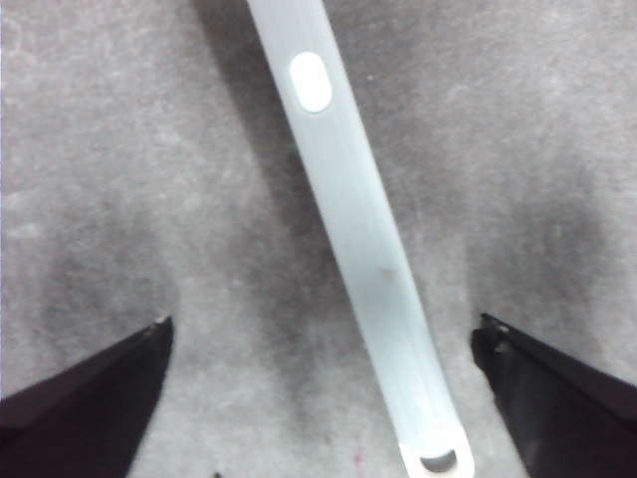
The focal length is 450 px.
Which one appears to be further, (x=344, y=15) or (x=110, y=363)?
(x=344, y=15)

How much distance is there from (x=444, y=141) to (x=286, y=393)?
91 millimetres

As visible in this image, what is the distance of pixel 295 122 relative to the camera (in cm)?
12.4

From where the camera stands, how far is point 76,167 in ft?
0.46

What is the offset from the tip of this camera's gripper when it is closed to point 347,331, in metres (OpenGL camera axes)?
(0.007, -0.001, -0.005)

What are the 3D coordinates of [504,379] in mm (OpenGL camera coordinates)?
(46, -36, -117)

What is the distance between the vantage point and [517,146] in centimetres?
13.9

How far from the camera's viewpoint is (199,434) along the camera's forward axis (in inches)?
5.41

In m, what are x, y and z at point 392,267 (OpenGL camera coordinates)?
(0.018, -0.008, -0.125)

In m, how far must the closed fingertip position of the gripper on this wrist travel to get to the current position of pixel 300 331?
0.01

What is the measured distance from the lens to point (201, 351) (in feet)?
0.45

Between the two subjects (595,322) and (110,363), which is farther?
(595,322)

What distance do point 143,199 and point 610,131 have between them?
14.5 centimetres

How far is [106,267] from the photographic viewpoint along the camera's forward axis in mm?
140

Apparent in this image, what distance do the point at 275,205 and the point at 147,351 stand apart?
55 millimetres

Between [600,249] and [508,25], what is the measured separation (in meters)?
0.07

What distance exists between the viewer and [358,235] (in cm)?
12.5

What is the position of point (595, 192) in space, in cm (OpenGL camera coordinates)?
(8.2, 1.4, -13.8)

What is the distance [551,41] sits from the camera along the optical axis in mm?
140

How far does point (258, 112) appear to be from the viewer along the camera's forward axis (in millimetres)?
141

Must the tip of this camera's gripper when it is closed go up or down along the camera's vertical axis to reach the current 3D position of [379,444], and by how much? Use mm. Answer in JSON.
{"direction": "down", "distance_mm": 35}

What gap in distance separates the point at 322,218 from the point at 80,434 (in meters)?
0.07

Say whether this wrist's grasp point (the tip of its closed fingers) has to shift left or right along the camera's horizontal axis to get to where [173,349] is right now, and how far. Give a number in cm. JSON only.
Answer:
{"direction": "left", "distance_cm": 4.5}

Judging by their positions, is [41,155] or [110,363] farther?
[41,155]

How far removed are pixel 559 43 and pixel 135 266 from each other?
0.15 meters
